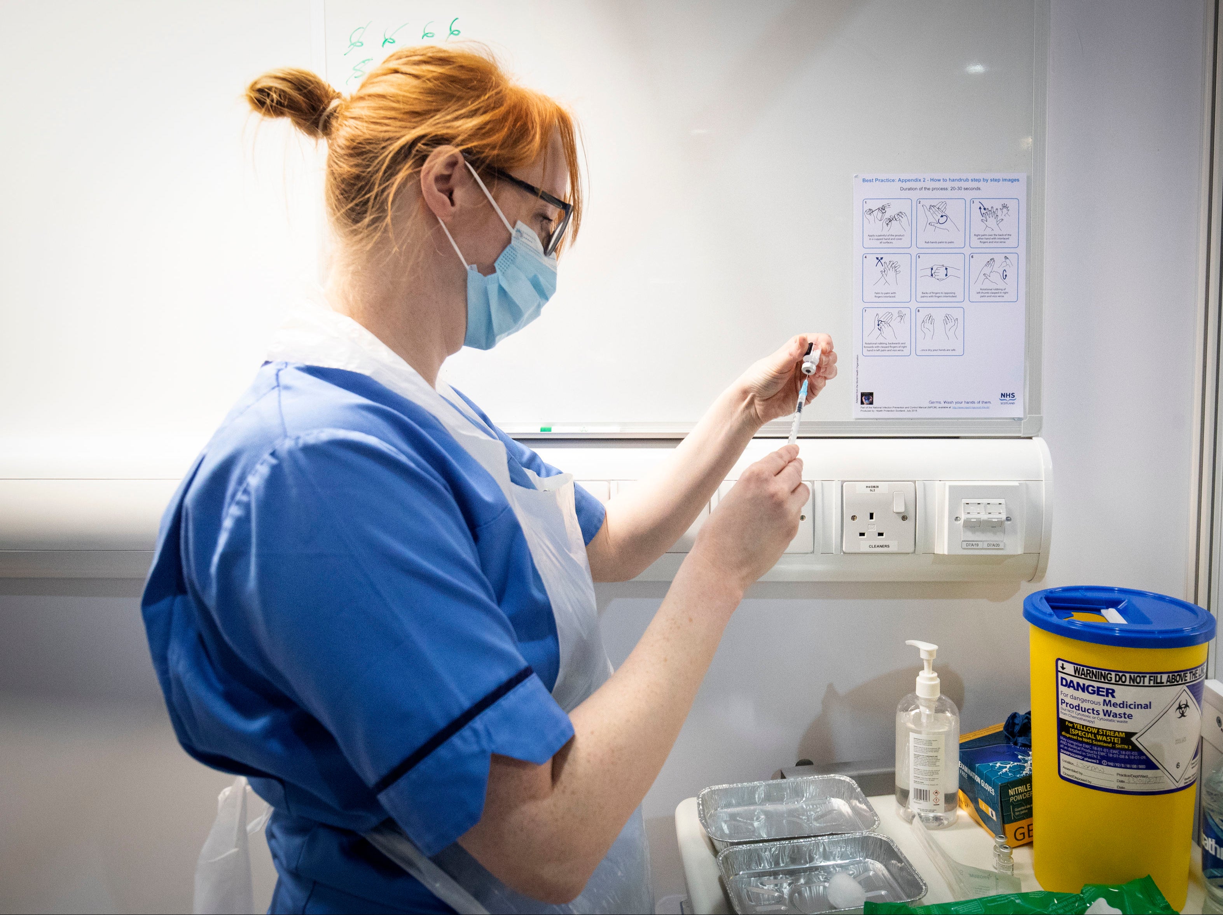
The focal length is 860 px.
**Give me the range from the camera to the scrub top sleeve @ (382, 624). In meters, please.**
0.565

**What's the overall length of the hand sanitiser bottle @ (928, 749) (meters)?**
0.204

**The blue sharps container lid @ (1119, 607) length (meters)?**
0.179

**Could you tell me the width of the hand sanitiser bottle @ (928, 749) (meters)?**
0.068

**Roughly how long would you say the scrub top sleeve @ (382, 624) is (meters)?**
0.277

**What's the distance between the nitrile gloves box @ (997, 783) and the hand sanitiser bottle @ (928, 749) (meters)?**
0.073

